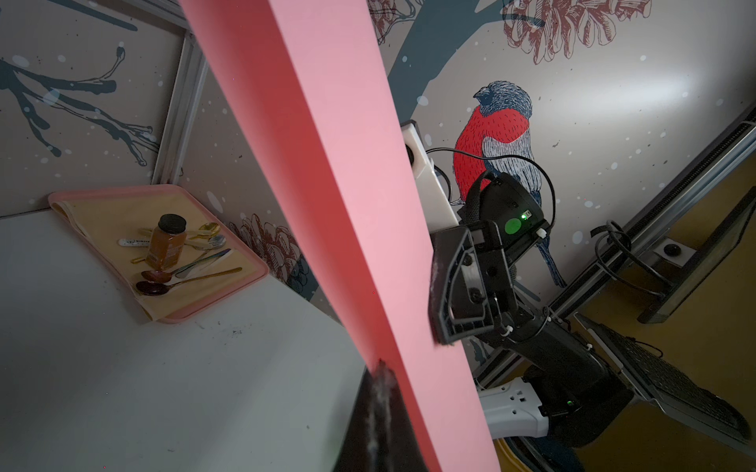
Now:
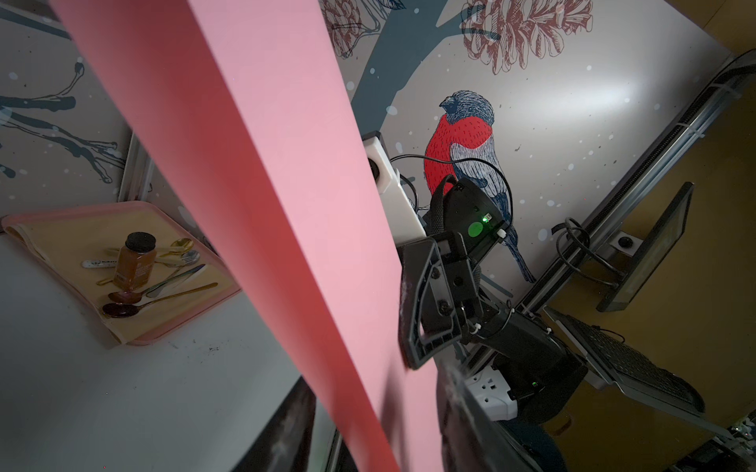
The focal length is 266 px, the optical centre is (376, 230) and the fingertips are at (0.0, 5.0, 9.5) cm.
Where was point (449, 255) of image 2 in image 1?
[483, 245]
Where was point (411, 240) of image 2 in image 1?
[444, 228]
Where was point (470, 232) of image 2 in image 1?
[507, 229]
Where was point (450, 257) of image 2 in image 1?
[483, 246]
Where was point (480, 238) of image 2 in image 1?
[518, 237]
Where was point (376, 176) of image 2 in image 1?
[412, 160]
